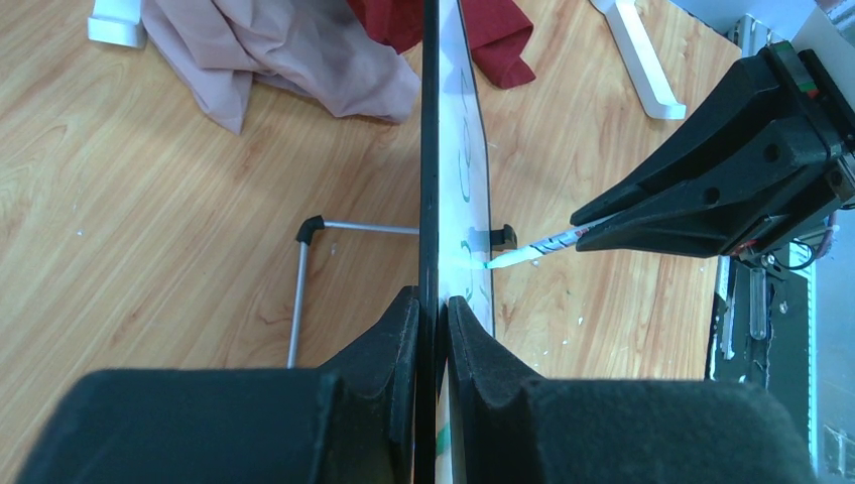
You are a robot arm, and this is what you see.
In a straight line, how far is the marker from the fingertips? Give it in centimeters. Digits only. 14.1
